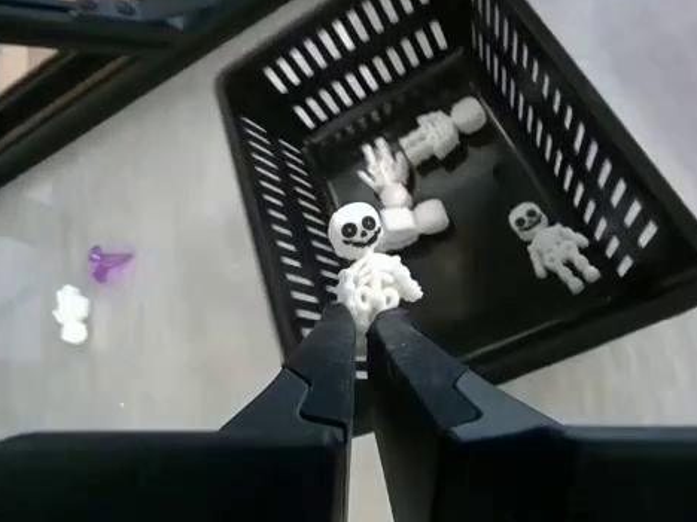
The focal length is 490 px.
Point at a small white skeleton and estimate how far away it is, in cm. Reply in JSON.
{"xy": [556, 244], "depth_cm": 16.3}
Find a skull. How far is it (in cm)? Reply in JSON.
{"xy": [526, 217], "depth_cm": 17.0}
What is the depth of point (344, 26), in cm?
19.6
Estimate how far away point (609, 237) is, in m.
0.148
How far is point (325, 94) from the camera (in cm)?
22.3
